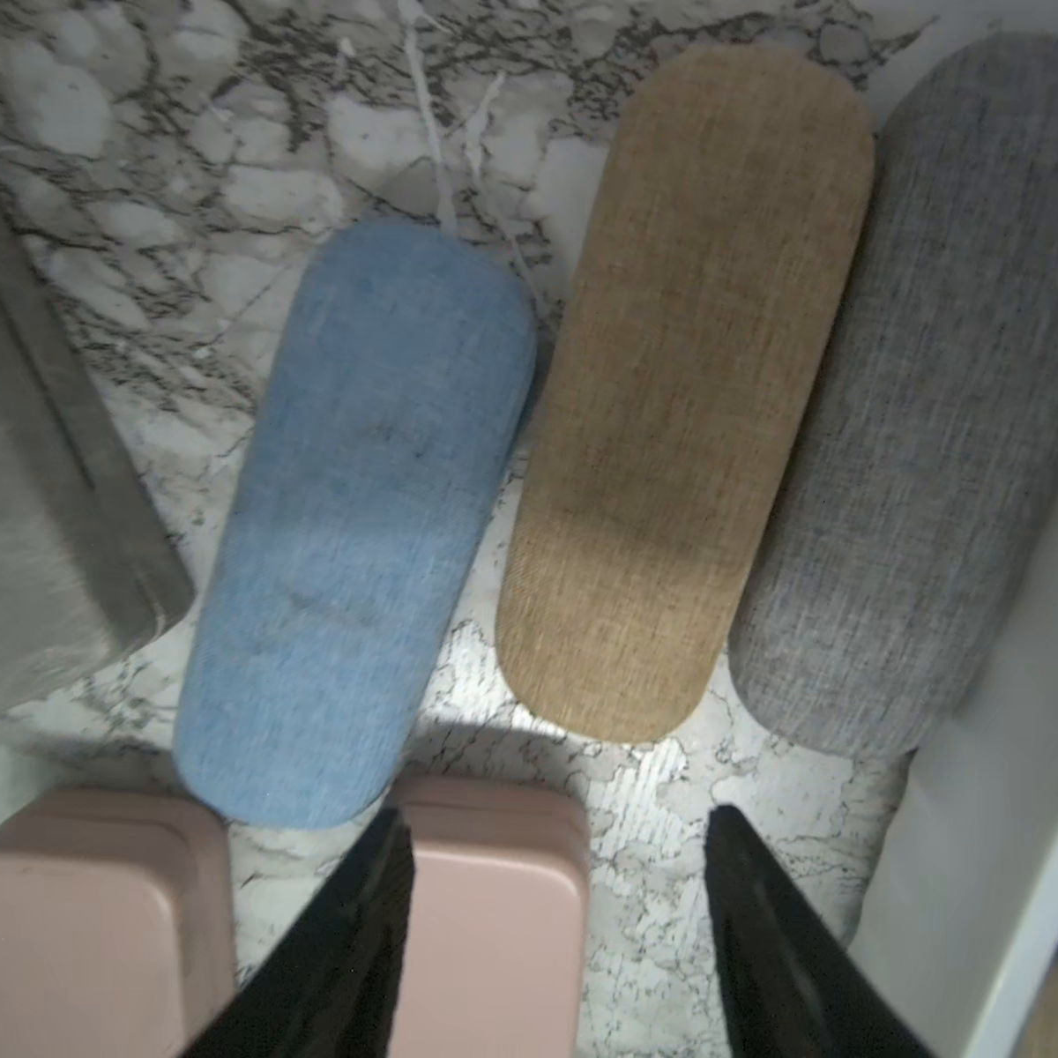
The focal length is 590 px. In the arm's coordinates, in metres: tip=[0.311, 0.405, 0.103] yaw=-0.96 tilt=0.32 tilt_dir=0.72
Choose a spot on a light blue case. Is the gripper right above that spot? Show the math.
Light blue case: at (389, 416)
Where the gripper would land: (574, 688)
Error right in the image ≈ -0.045 m
Error up in the image ≈ 0.065 m
Image right, in the arm's axes = (cos(yaw), sin(yaw)) = (cos(-0.96), sin(-0.96)) = (0.574, -0.819)
Image up, in the arm's axes = (-sin(yaw), cos(yaw)) = (0.819, 0.574)
Move = error right · image right + error up · image up = -0.045 · (0.574, -0.819) + 0.065 · (0.819, 0.574) = (0.027, 0.074) m
Goal = tip + move = (0.311, 0.405) + (0.027, 0.074) = (0.338, 0.479) m
Length of the move = √(0.027² + 0.074²) = 0.079 m
Lined up (within 0.02 m)? 0.079 ≥ 0.02, so no
